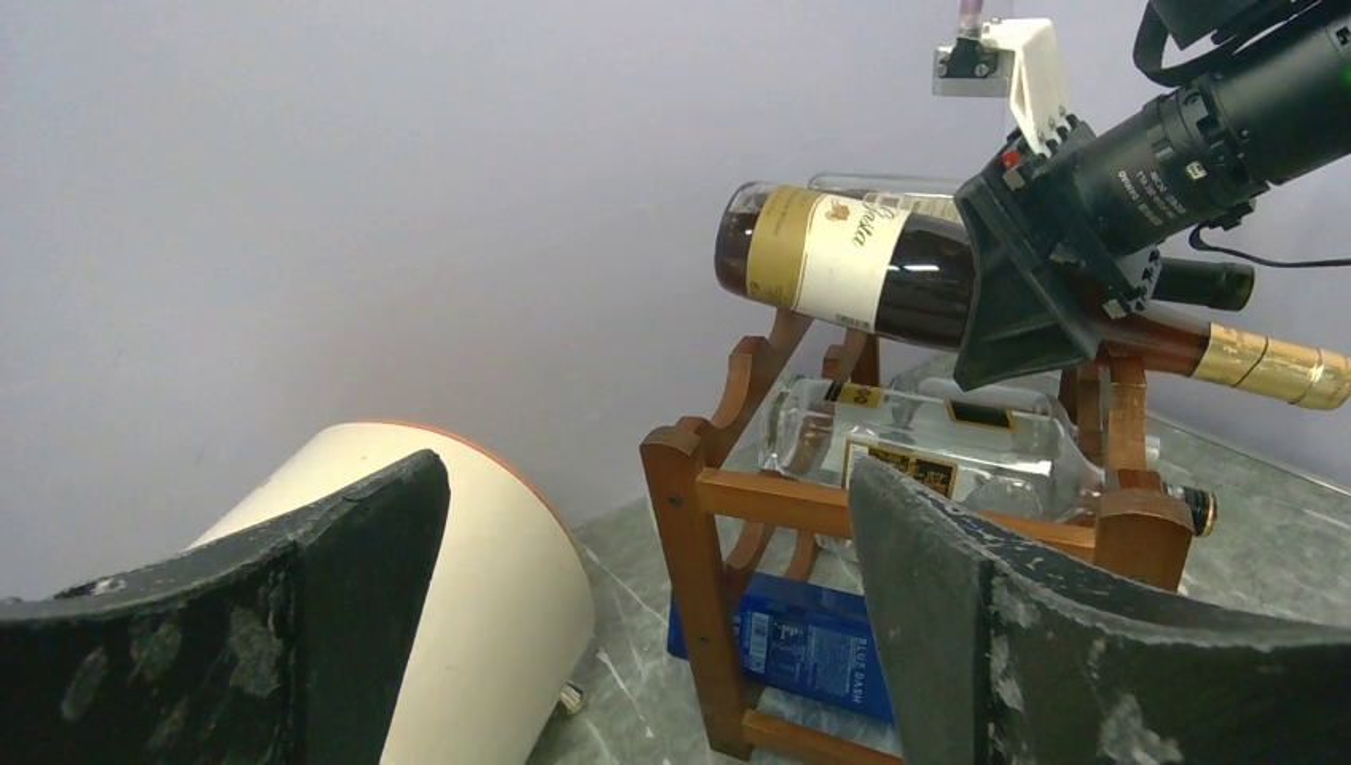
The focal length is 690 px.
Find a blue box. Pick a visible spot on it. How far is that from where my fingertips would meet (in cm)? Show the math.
Where the fingertips would meet: pixel (645, 467), depth ≈ 14.9 cm
Blue box: pixel (800, 622), depth ≈ 45.2 cm
Forward = object depth - fingertip depth = 45.2 - 14.9 = 30.3 cm
Right of the fingertips ≈ 9.0 cm
Down from the fingertips ≈ 13.8 cm
Total distance = sqrt(forward^2 + right^2 + down^2) = sqrt(30.3^2 + 9.0^2 + 13.8^2) = 34.5 cm
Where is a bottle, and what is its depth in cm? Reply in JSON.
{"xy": [856, 262], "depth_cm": 40.2}
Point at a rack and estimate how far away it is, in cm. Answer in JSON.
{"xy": [1133, 542], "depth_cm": 26.0}
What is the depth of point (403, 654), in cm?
12.5
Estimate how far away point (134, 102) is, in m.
0.436
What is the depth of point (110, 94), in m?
0.430
